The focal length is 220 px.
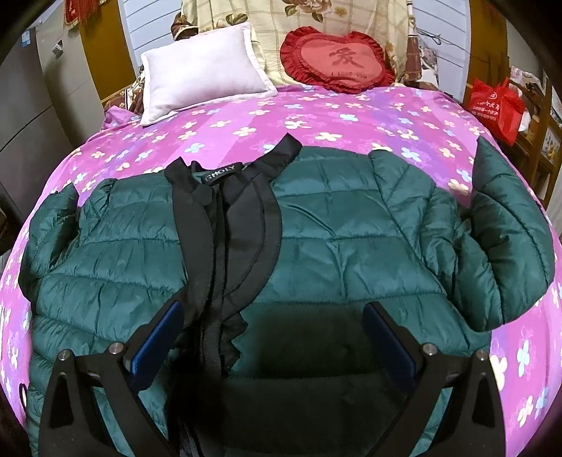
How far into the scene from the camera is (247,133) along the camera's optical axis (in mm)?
347

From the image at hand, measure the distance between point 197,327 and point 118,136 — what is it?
705mm

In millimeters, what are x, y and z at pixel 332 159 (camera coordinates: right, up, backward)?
(66, 88, -215)

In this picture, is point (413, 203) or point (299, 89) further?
point (299, 89)

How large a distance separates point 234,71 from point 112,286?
65.5 centimetres

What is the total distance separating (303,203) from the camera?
190 millimetres

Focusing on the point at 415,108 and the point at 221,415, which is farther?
the point at 415,108

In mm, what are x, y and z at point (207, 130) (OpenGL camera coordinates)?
(-129, 221, -381)

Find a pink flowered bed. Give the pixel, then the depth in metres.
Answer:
[316,115], 0.377 metres

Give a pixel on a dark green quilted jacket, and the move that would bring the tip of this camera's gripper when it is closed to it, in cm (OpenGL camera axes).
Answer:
(337, 242), offset (5.1, 3.5, -3.6)

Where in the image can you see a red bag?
[499, 105]

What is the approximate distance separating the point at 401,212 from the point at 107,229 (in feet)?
1.00

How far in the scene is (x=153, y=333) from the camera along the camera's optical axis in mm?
75

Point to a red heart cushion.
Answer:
[337, 59]

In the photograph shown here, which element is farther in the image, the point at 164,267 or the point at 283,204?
the point at 283,204

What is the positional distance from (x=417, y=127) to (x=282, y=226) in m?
0.43

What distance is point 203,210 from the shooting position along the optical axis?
7.44 inches

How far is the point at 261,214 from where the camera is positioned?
0.594 ft

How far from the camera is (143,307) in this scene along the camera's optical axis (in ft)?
0.45

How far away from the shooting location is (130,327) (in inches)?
4.93

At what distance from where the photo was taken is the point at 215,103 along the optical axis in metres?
0.51
